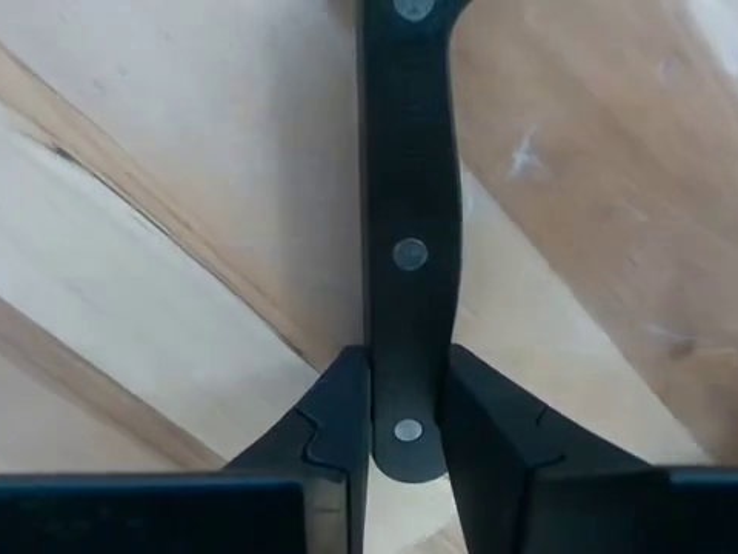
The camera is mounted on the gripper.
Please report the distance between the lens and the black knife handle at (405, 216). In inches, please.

Estimated at 3.4 inches.

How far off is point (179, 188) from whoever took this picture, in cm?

Its depth is about 9.7 centimeters.

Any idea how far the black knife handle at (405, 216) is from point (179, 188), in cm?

4.5 centimeters or so.

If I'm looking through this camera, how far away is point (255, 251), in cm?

Maybe 10.4 centimeters.

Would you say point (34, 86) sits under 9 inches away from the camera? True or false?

True

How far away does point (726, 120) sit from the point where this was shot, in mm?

I'd say 95 millimeters.

